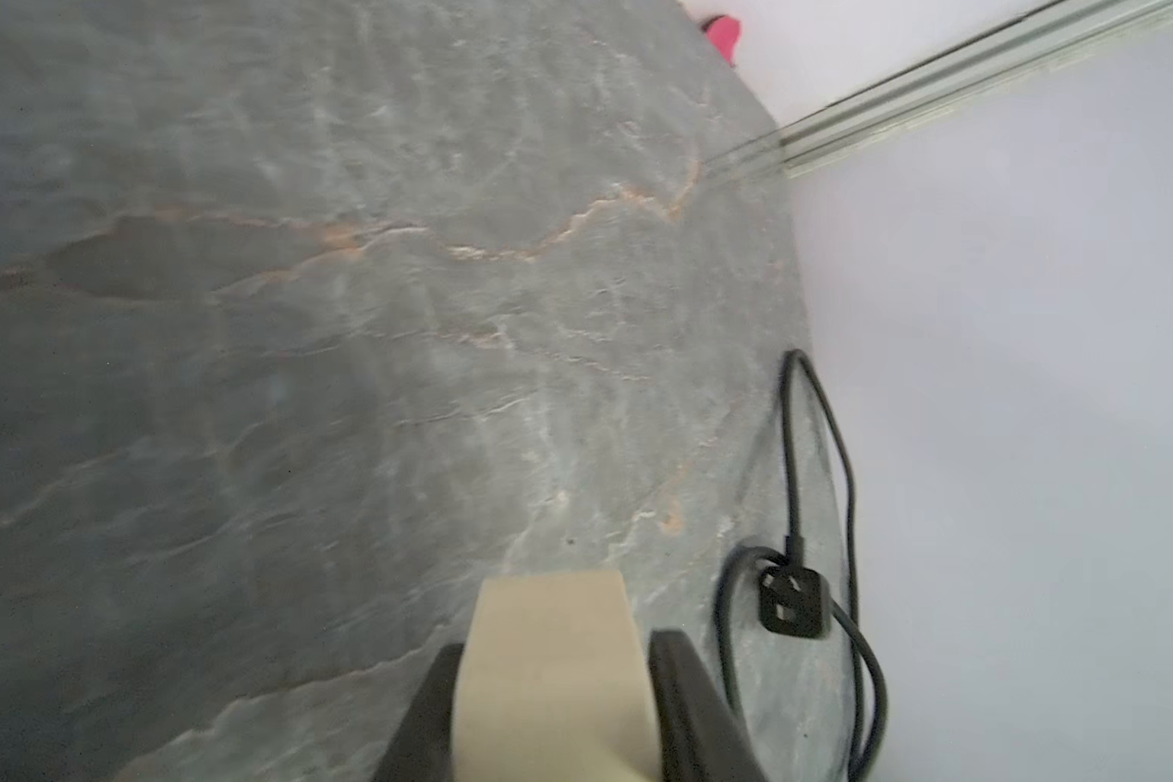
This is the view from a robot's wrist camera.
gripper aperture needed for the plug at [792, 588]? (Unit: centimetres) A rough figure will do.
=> about 4cm
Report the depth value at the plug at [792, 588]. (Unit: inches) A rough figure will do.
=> about 12in
